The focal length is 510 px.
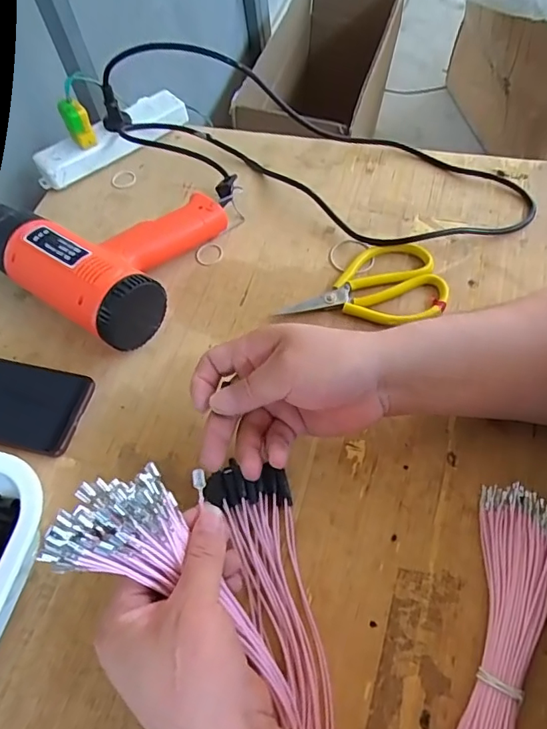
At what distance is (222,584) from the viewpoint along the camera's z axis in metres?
0.317

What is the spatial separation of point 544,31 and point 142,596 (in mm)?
1371

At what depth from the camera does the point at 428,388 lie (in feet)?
1.178

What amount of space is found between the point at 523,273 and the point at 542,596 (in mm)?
298

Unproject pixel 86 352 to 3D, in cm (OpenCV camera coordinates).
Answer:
(-17.7, -1.2, 48.0)

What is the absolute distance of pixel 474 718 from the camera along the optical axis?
0.302 metres

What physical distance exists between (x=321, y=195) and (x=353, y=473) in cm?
30.8

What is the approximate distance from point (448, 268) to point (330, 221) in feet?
0.425

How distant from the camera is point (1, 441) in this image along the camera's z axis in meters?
0.433

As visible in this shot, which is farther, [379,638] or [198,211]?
[198,211]

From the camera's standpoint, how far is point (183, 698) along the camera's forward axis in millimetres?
247

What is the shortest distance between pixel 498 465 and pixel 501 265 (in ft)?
0.691

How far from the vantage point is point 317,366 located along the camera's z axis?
336mm

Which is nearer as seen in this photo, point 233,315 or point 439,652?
point 439,652

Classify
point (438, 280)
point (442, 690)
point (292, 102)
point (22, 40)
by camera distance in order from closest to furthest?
point (442, 690) < point (438, 280) < point (22, 40) < point (292, 102)

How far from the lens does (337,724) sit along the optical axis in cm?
32.3

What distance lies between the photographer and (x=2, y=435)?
1.431ft

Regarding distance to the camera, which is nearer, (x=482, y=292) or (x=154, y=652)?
(x=154, y=652)

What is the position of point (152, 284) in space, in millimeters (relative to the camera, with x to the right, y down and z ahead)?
(-106, -70, 441)

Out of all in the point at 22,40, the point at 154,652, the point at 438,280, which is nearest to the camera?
the point at 154,652

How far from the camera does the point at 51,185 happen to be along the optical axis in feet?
1.936

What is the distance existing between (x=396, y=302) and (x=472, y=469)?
16.9 centimetres

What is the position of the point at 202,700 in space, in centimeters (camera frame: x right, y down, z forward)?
(-3.5, 16.5, 24.7)
